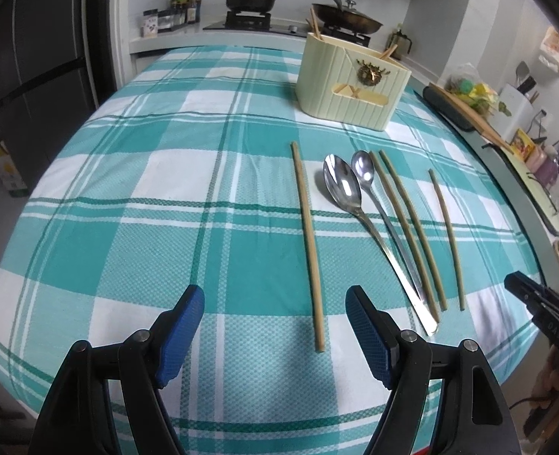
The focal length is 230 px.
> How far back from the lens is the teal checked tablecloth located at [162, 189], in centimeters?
20.3 centimeters
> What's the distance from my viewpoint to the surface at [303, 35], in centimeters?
64.3 centimeters
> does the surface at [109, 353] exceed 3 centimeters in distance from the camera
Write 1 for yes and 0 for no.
1
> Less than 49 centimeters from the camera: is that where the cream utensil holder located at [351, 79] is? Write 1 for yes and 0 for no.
1
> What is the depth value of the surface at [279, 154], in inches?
10.3 inches
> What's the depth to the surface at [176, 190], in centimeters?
20.5 centimeters
